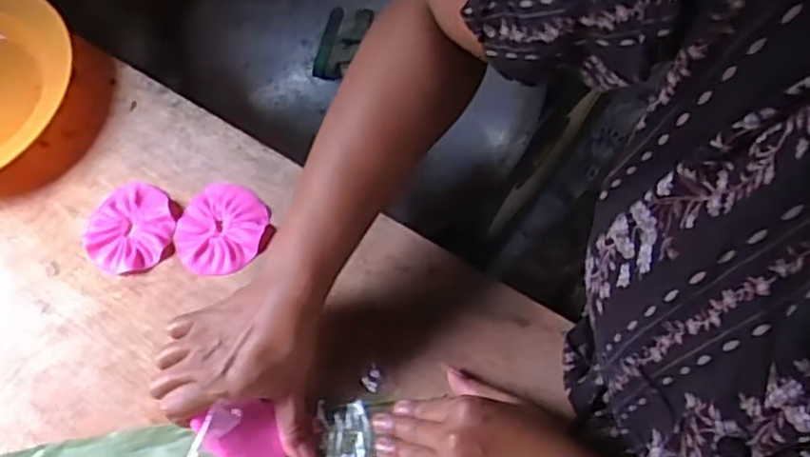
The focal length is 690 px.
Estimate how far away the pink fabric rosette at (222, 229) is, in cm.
57.1
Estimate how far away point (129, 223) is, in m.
0.574
